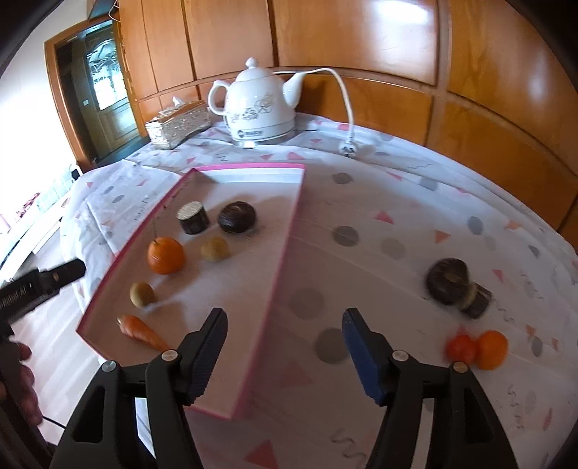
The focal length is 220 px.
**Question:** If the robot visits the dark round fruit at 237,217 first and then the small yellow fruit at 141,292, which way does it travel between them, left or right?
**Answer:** left

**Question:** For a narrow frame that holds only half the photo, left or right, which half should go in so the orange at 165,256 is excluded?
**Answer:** right

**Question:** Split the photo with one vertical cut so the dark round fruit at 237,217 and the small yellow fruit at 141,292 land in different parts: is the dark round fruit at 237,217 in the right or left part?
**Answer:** right

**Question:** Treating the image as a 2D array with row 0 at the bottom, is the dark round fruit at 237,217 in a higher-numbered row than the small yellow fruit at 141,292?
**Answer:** yes

